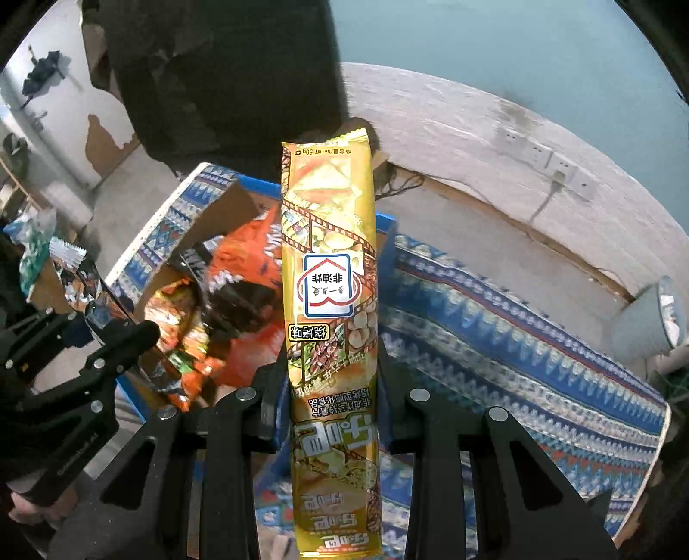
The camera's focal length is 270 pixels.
- distance camera to the point at (492, 122): 53.0 cm
- nearer item, the long yellow snack pack seen at (332, 276) vs the blue patterned cloth seen at (495, 328): The long yellow snack pack
- the point at (159, 217) camera range: 46.9 cm
- the point at (316, 131) z-depth: 73.9 cm
- depth of the point at (289, 327): 9.2 cm
